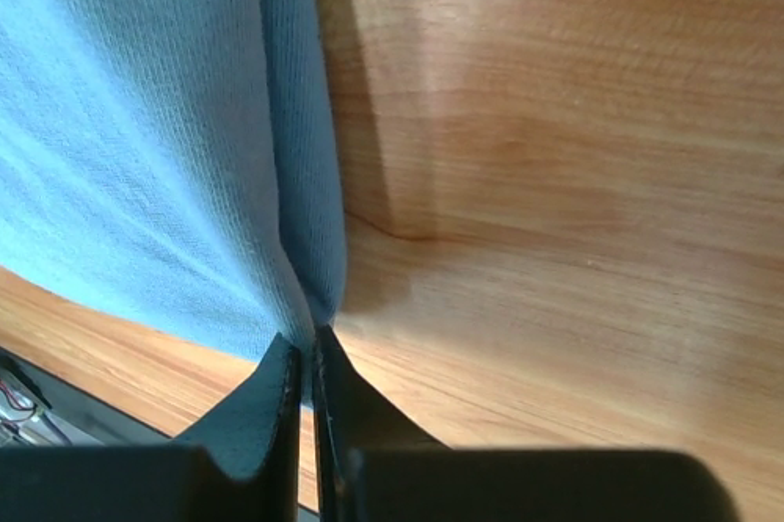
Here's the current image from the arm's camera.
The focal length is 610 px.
The forward offset of the cloth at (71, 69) from the gripper's fingertips along the gripper's pointing direction is 26 millimetres.
To line up with the cloth, the gripper must shift left.
